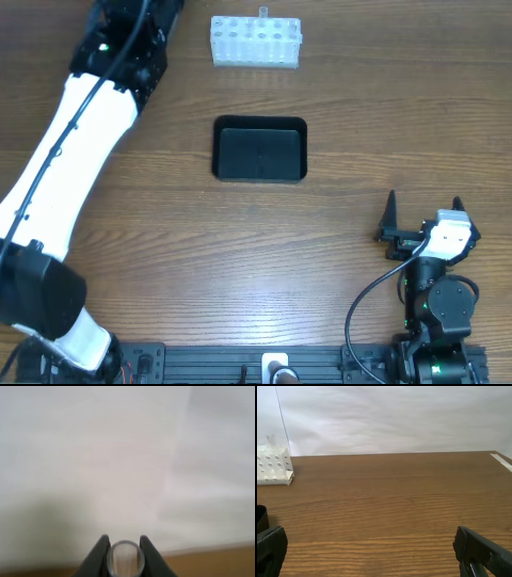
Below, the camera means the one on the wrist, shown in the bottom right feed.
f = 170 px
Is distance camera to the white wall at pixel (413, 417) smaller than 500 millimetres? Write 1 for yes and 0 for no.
0
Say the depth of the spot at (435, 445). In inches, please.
around 26.2 inches
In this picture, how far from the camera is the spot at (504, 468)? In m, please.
around 0.591 metres
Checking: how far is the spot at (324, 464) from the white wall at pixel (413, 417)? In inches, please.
around 13.1 inches
